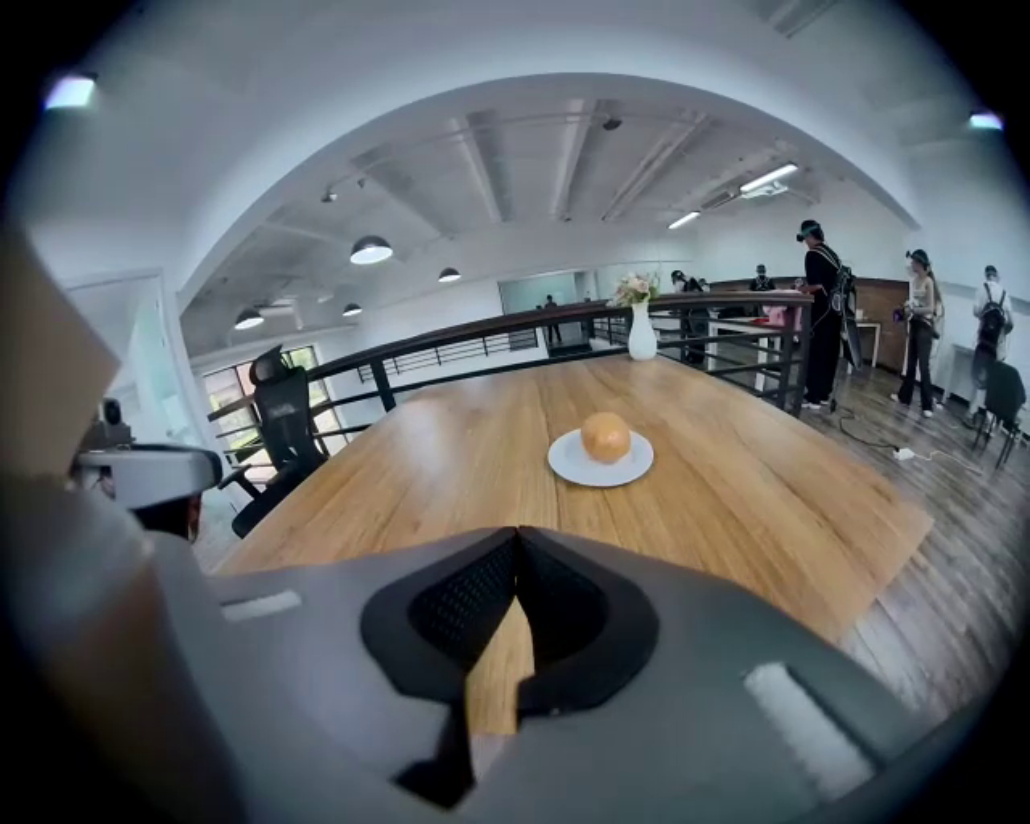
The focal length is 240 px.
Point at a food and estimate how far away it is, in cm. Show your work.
Pixel: (605, 433)
Edge pixels: (605, 412), (605, 462)
Size in pixels = 462 − 412 = 50 px
Real size ≈ 7.0 cm
Distance from the camera = focal length × real size / size in pixels = 240 × 7.0 / 50 = 33.6 cm
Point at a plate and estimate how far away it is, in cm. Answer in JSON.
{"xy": [570, 462], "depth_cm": 34.2}
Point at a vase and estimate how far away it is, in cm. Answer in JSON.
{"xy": [641, 333], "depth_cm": 79.3}
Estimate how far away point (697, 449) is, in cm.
31.4
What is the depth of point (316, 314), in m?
4.70
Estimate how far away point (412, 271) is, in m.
5.76
